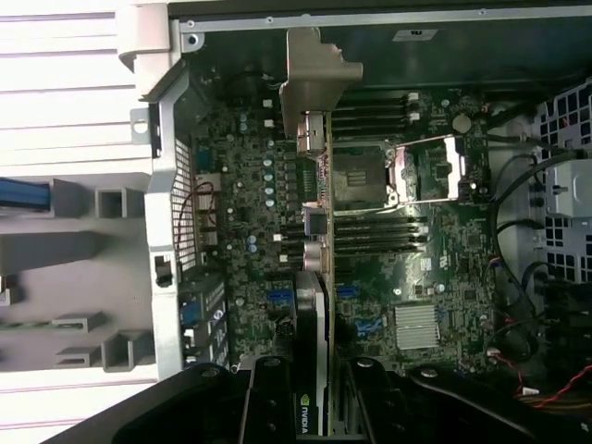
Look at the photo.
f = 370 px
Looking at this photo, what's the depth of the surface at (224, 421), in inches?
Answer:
Depth: 3.8 inches.
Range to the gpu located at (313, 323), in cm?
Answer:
13.4 centimeters from the camera.
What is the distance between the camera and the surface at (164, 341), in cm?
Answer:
It's about 22.8 centimeters away.
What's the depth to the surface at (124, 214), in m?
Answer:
Estimated at 0.352 meters.
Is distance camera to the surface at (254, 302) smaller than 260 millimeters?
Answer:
no
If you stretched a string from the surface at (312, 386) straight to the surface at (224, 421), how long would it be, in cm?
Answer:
About 4.4 centimeters, straight-line.
